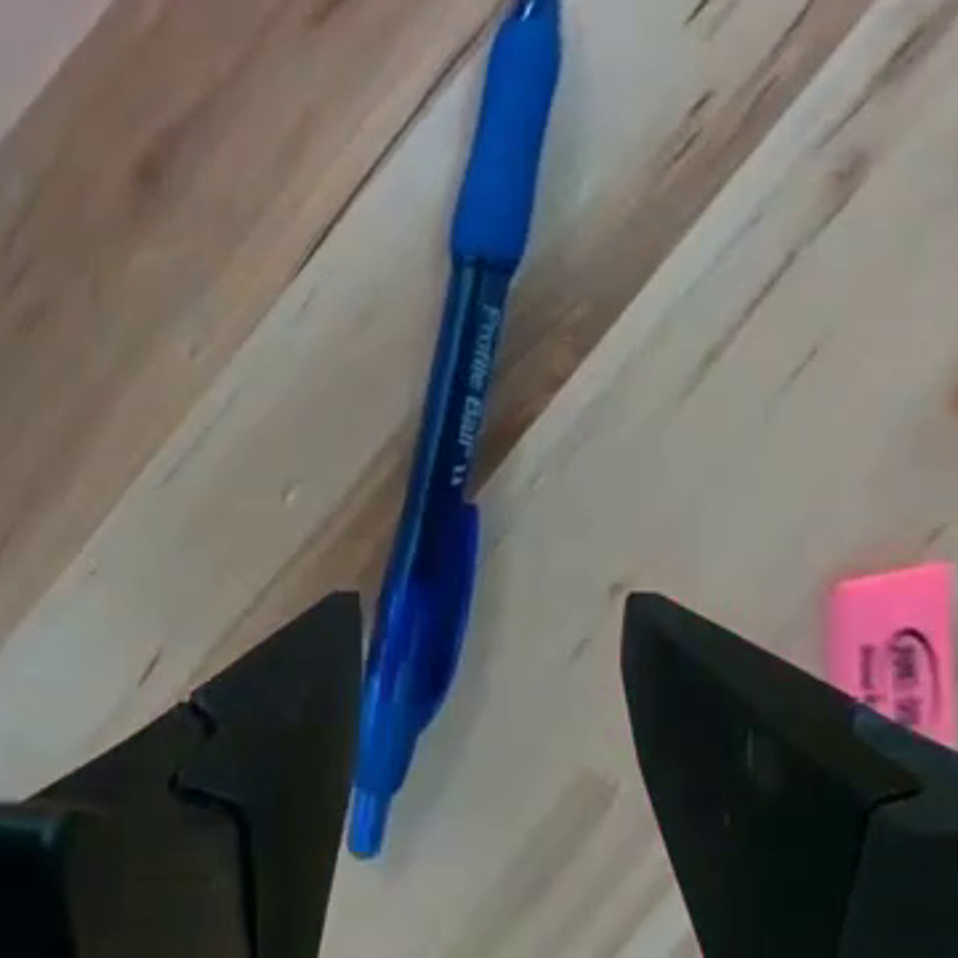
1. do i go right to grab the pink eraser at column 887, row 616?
Yes.
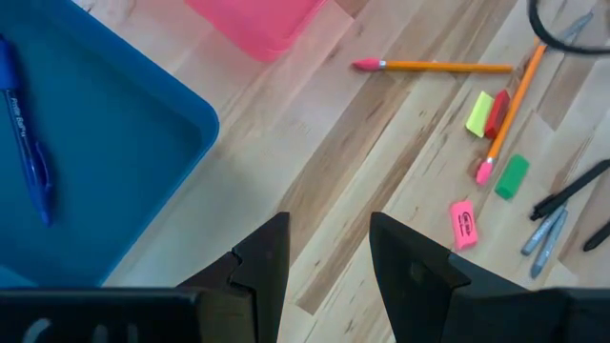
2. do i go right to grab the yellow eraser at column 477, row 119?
Yes.
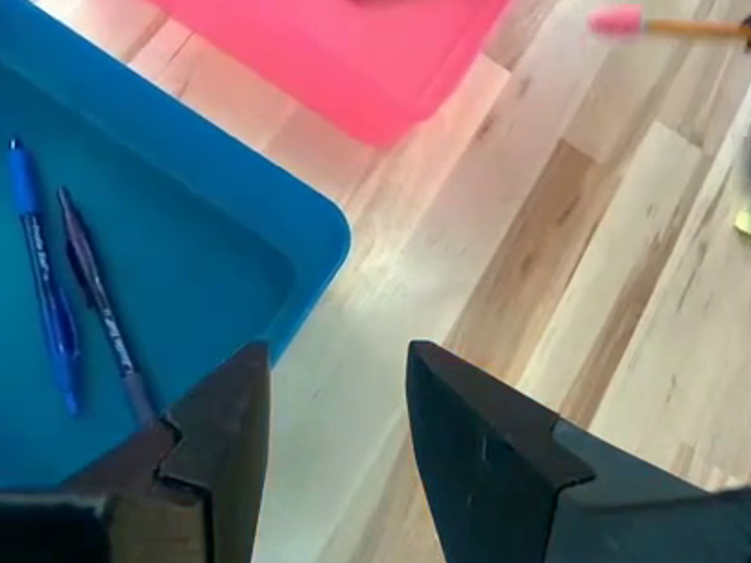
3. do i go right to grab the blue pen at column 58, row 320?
No.
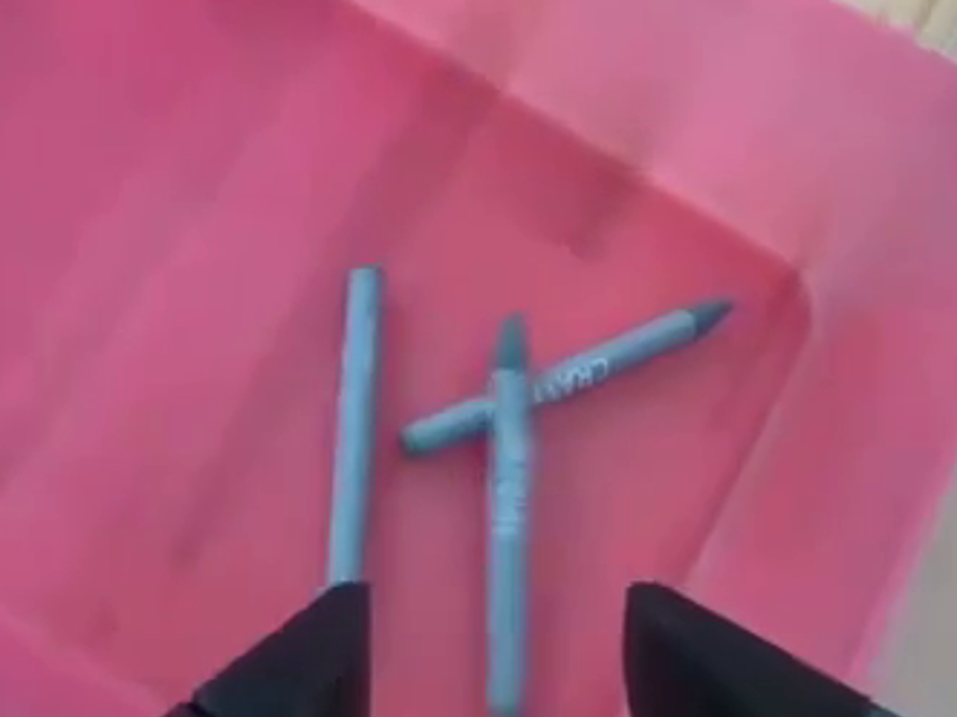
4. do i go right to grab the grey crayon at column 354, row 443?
No.
